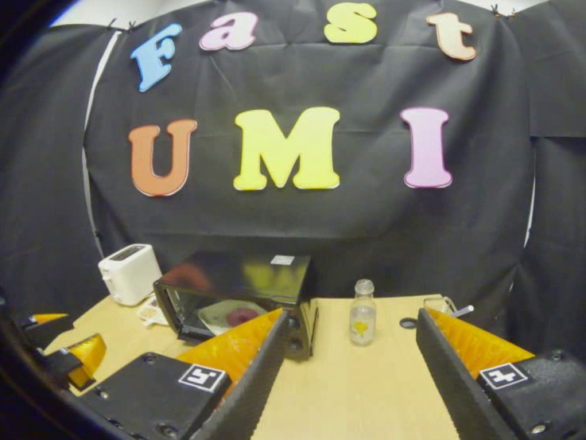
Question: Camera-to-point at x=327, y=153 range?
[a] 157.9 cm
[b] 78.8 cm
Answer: b

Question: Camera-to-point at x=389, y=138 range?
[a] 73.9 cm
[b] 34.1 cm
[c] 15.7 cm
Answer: a

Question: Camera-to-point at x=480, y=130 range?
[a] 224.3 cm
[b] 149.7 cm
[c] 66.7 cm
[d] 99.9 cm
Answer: c

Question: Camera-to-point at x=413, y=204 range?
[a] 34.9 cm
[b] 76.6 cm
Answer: b

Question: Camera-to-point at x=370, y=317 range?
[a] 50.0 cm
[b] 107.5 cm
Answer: a

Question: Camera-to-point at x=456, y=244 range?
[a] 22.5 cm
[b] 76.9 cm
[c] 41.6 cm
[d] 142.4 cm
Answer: b

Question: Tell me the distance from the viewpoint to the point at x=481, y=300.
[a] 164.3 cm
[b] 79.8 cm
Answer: b

